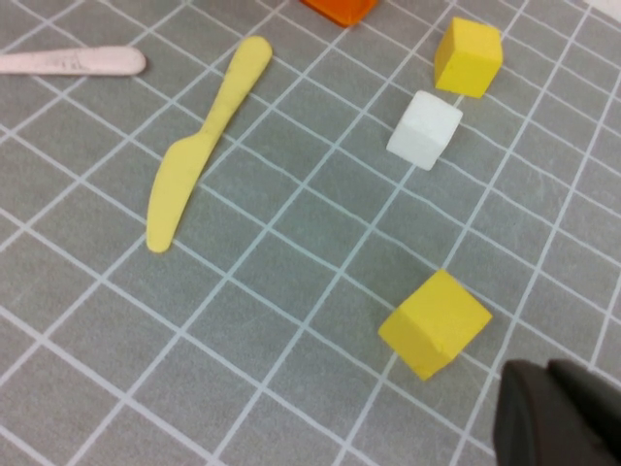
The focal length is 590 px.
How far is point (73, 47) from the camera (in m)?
0.366
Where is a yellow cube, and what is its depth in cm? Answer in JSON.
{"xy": [435, 323], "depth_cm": 28.0}
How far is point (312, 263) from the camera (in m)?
0.323
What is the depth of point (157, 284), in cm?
29.7
